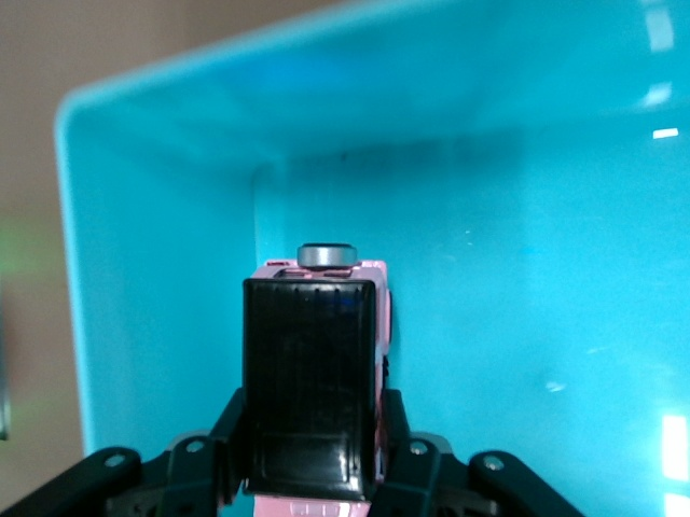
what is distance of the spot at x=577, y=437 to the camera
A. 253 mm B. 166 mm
B
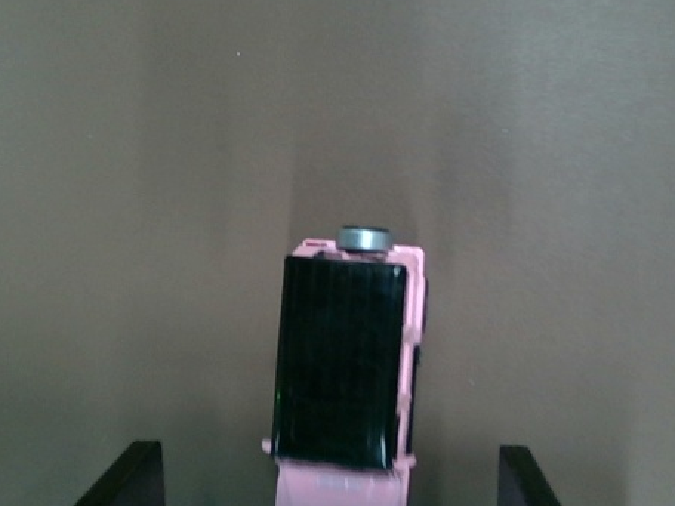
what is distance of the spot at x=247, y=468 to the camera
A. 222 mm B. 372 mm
A
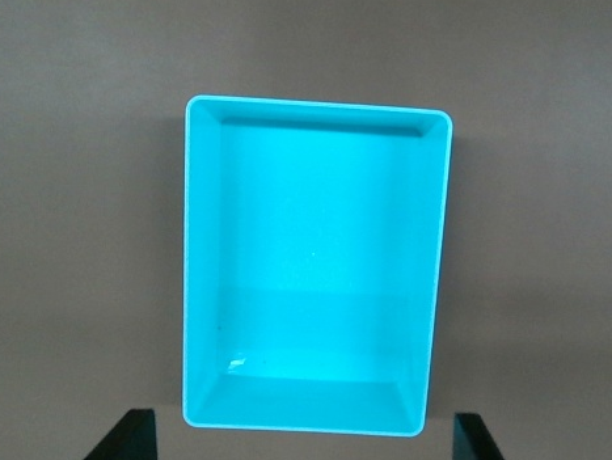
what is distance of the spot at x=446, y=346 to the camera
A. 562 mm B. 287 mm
A
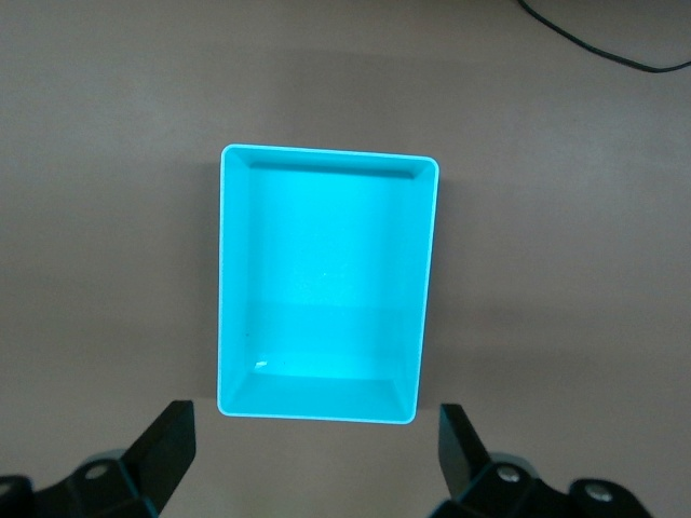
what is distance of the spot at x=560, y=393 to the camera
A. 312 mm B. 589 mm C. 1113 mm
B
